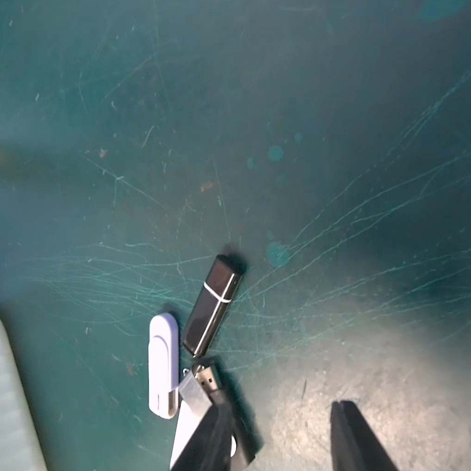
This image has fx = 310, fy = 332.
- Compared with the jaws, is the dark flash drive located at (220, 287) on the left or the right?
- Left
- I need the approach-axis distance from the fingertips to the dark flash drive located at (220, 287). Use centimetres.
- 7.7 centimetres
